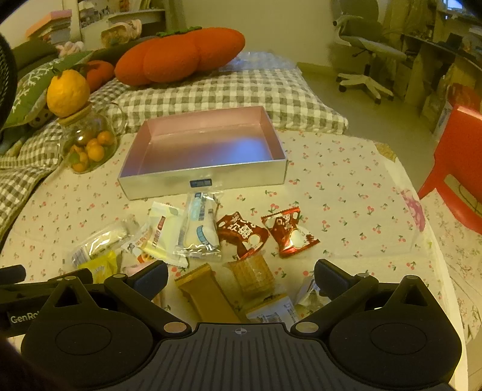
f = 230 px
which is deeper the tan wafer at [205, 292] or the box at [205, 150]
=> The farther one is the box.
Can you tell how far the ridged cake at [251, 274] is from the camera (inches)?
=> 8.7 inches.
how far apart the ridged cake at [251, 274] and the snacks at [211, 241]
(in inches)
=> About 2.2 inches apart.
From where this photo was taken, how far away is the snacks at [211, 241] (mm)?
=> The depth is 241 millimeters.
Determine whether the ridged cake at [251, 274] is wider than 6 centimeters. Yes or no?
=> no
